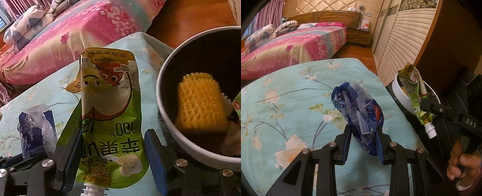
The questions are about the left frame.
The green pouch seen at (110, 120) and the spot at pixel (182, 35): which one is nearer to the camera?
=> The nearer one is the green pouch seen at (110, 120).
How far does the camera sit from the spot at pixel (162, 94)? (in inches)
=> Maybe 6.8 inches.
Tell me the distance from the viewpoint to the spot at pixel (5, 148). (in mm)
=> Its depth is about 352 millimetres.
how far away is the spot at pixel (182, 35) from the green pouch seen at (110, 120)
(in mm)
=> Looks like 1187 millimetres.
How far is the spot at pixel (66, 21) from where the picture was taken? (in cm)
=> Approximately 98.3 centimetres.
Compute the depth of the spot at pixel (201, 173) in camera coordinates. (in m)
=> The depth is 0.073 metres.
